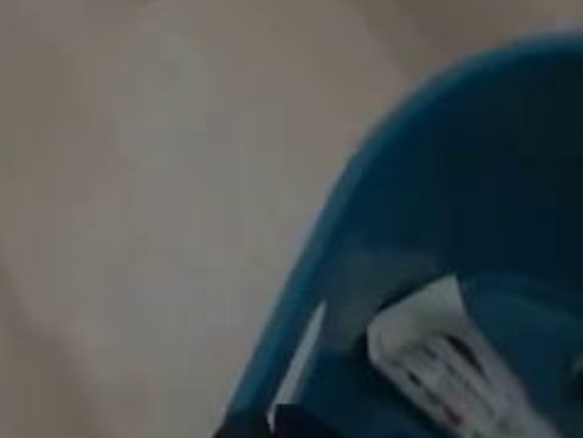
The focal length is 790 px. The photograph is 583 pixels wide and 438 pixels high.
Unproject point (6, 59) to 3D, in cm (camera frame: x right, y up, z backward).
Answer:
(-8.1, 4.5, -21.9)

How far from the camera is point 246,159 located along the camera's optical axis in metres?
0.206

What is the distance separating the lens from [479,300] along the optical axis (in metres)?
0.186

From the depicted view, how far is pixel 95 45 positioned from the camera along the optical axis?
0.719 ft

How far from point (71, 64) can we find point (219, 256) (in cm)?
7.0

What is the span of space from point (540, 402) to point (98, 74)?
13.9 centimetres

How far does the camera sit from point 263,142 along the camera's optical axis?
208 mm

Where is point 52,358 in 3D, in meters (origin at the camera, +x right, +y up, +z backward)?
(-0.061, -0.035, -0.192)

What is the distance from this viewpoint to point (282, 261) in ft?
0.648

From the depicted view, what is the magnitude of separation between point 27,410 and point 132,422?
27 mm

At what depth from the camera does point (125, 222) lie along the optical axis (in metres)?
0.202

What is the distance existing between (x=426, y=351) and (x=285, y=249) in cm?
4.4

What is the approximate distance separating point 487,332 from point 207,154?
8.1cm

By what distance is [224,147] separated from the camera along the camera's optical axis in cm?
20.8

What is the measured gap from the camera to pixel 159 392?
0.188 metres

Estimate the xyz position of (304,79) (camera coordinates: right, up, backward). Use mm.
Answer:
(2, 36, -212)

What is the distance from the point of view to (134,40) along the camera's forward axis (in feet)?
0.718

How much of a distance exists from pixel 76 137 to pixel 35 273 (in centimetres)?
3.9
